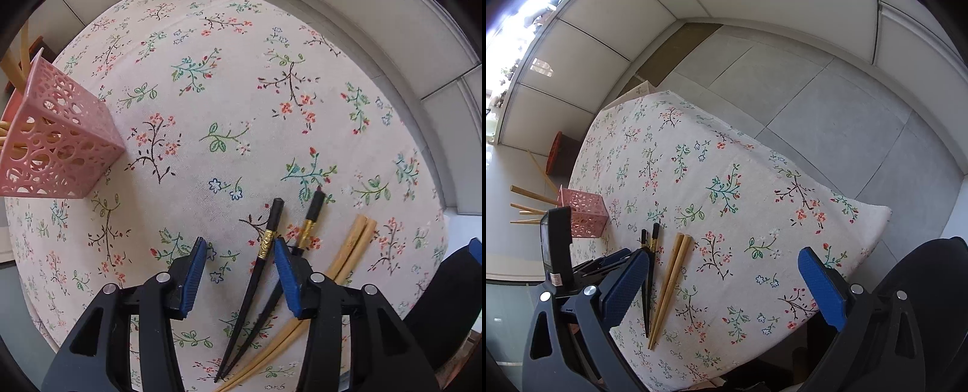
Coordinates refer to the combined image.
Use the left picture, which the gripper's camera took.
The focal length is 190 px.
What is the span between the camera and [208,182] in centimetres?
12.6

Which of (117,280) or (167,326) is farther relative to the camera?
(117,280)

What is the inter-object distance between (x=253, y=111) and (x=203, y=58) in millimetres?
74

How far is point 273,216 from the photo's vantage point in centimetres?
12.1

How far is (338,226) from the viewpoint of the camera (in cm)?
12.5

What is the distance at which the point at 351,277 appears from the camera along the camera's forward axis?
124mm

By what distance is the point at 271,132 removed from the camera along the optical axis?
0.127m

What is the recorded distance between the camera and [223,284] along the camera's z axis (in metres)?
0.124

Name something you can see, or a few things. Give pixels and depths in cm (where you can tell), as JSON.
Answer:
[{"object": "pink lattice holder", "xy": [51, 145]}, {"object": "floral tablecloth", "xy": [241, 105], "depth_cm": 12.8}]

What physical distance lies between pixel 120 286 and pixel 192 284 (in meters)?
0.101

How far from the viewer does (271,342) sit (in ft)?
0.399

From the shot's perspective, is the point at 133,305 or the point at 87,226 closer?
the point at 133,305

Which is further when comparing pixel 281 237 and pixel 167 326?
pixel 281 237

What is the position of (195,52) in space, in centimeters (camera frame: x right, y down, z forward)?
(-4.2, -13.4, 13.0)

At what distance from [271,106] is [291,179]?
0.057m

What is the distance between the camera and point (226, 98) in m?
0.128

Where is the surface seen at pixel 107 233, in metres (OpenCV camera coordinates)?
(-0.113, 0.030, 0.126)

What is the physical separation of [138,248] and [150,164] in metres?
0.066
